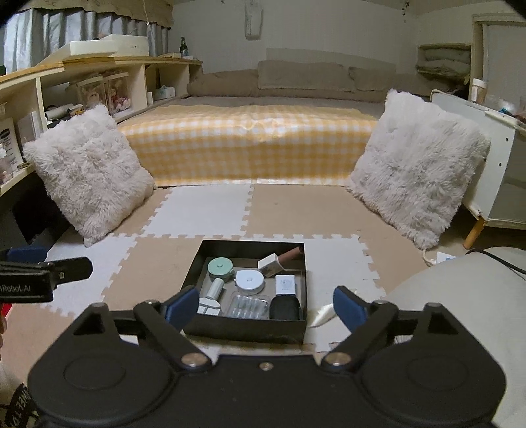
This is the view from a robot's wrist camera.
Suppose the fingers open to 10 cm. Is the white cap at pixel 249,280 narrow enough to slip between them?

yes

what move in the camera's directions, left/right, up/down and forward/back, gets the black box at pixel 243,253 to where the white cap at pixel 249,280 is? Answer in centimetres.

right by 1.3 cm, down by 4.7 cm, back by 3.4 cm

